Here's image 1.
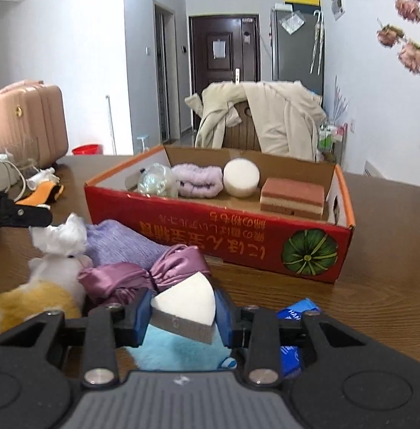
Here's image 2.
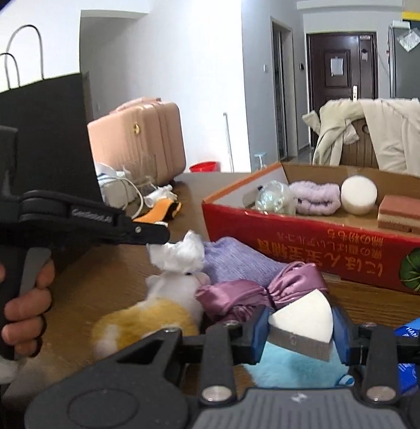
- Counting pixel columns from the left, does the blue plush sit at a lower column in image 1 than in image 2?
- Yes
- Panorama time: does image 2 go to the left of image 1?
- Yes
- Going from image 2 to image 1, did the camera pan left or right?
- Right
